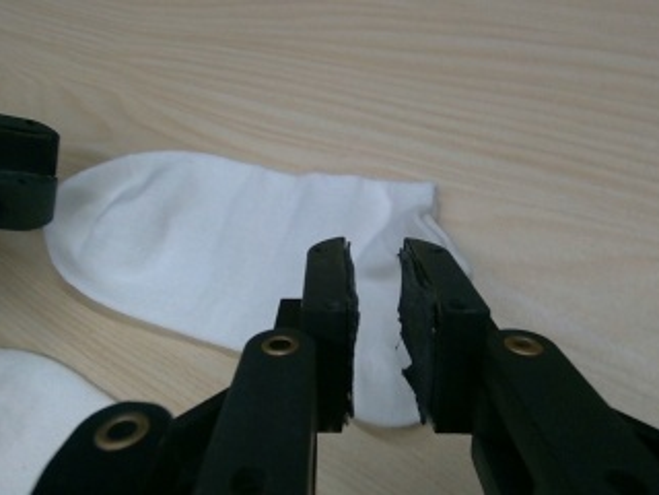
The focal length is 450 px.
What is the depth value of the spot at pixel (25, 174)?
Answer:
17.1 cm
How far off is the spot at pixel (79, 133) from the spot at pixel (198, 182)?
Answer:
9.1 cm
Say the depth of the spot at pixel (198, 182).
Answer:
21.1 cm
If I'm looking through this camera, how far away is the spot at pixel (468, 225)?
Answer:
17.2 cm
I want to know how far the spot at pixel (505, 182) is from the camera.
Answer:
17.8 cm
